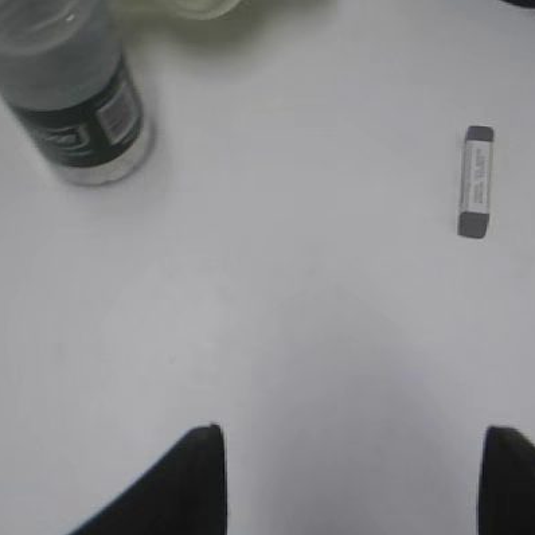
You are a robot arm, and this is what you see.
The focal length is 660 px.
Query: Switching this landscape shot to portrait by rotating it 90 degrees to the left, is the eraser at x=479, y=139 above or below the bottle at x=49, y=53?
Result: Above.
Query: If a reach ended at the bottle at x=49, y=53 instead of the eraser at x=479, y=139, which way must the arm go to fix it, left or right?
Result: Right.
